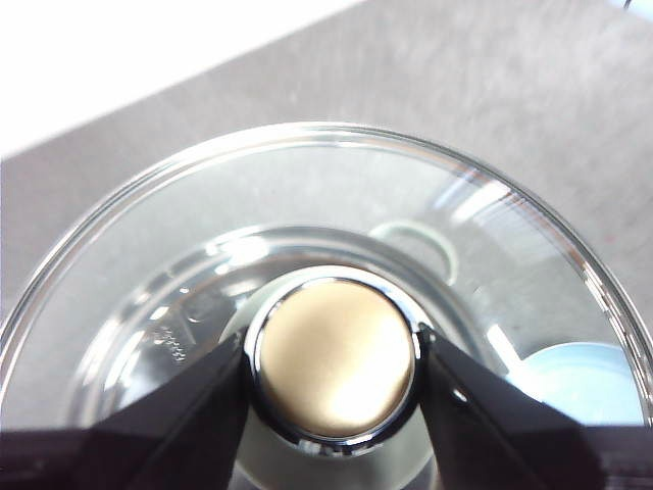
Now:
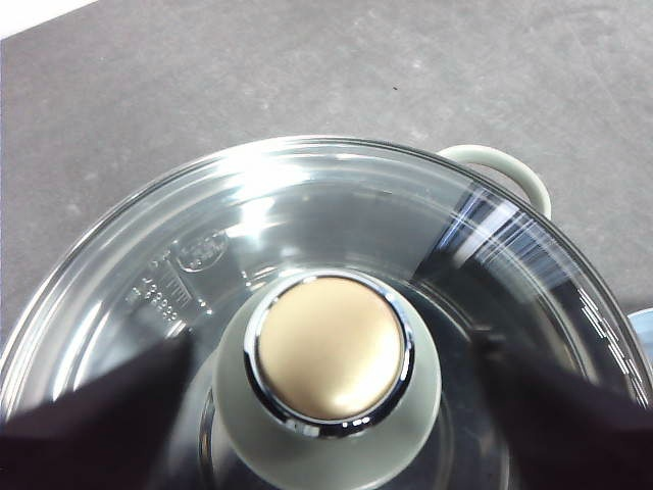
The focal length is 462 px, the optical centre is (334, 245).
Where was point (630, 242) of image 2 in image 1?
[550, 293]
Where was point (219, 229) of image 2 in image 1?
[214, 291]
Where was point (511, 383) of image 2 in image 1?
on the gripper
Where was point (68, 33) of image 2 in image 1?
[92, 136]
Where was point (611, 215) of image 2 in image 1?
[534, 271]
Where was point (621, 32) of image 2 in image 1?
[545, 120]
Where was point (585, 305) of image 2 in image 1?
[472, 337]
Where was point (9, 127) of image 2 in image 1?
[43, 214]
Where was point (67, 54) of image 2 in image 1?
[92, 153]
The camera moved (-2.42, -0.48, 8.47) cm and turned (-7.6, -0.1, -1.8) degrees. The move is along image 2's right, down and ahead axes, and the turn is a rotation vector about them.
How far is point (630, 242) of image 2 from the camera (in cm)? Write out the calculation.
In image 1: (550, 293)
Lens distortion: small
Without the rotation = (550, 293) rotated by (7.6, 0.1, 1.8) degrees = (549, 238)
Shift in x = 549 - 630 = -81 px
Pixels from centre = 549 - 334 = 215 px
Depth = (focal length * move right - pixels from centre * move ahead) / shift = (462 * (-2.42) - 215 * 8.47) / (-81) = (-1118.04 - 1821.05) / (-81) = -2939.09 / (-81) = 36.3 cm
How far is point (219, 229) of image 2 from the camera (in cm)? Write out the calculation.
In image 1: (214, 291)
Lens distortion: small
Without the rotation = (214, 291) rotated by (7.6, 0.1, 1.8) degrees = (215, 226)
Shift in x = 215 - 219 = -4 px, too small to triangulate
Depth ~ 21.8 cm
